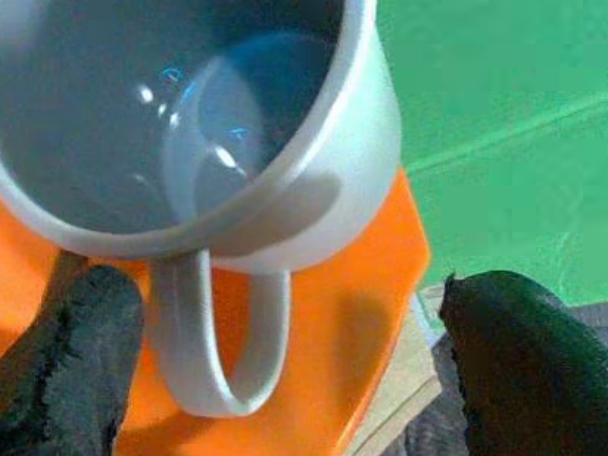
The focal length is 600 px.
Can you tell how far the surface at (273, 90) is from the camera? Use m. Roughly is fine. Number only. 0.16
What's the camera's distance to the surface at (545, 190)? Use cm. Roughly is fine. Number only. 25
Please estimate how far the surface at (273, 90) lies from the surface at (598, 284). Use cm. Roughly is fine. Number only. 17
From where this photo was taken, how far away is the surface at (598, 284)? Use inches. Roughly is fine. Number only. 10
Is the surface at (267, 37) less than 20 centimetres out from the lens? Yes.
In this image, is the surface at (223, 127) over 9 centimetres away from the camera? Yes.
